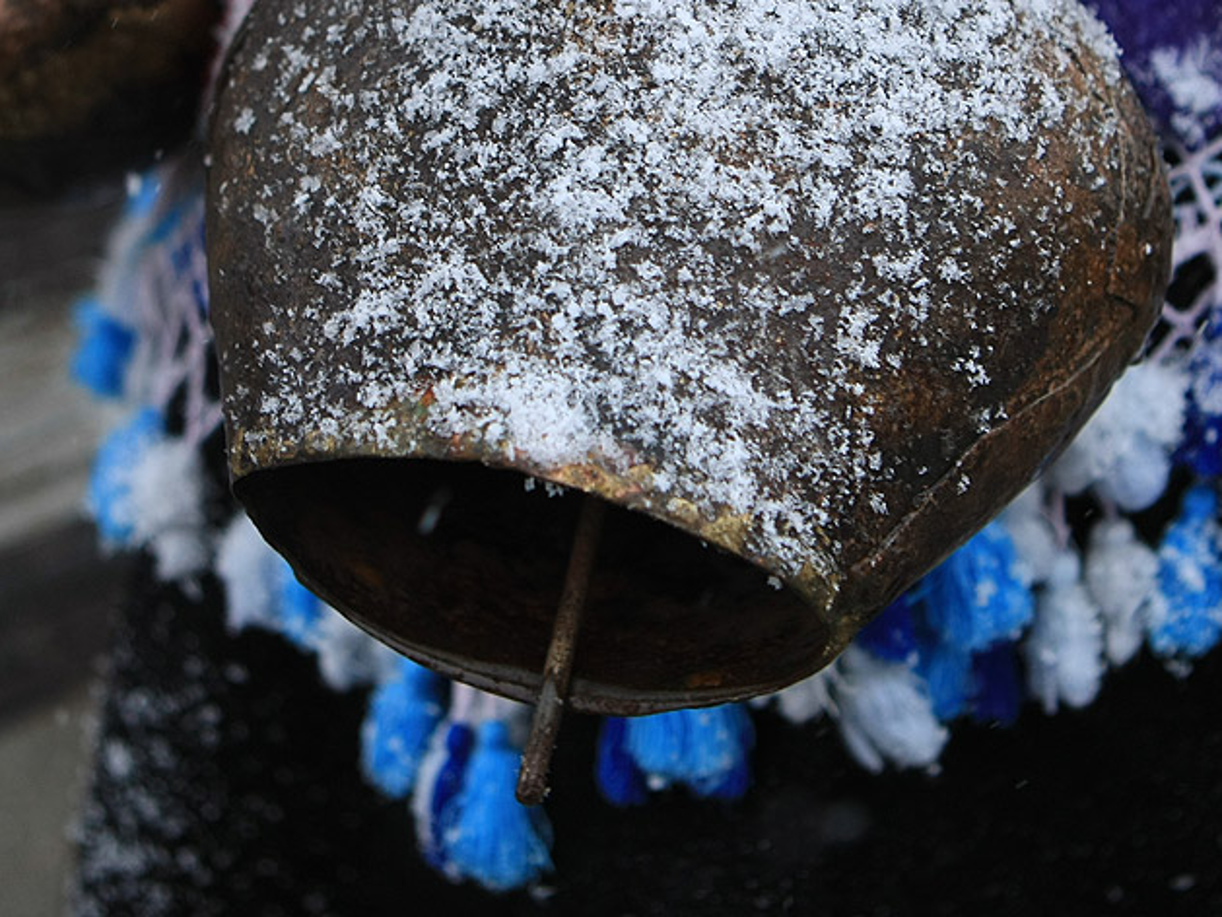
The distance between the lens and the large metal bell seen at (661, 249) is 63.2 centimeters.
